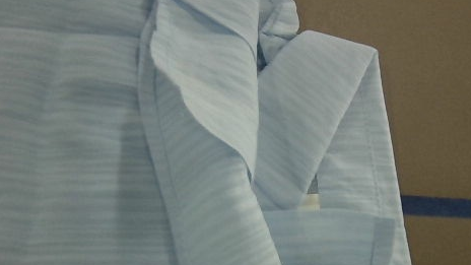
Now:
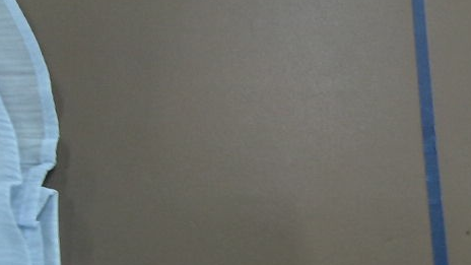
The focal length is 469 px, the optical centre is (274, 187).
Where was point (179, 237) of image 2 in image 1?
out of view
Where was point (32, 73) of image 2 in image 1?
out of view
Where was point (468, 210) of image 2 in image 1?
out of view
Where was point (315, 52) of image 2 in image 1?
out of view
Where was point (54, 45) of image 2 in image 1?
out of view
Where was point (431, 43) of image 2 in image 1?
out of view
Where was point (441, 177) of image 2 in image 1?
out of view
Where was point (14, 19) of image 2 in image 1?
out of view
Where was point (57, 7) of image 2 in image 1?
out of view
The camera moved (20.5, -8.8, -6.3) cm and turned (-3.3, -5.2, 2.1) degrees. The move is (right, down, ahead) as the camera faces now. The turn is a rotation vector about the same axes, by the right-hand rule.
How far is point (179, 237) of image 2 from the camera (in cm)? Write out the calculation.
In image 1: out of view, so can't triangulate
Estimated depth ≈ 29.6 cm
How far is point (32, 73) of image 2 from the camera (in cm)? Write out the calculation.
In image 1: out of view, so can't triangulate
Estimated depth ≈ 31.5 cm
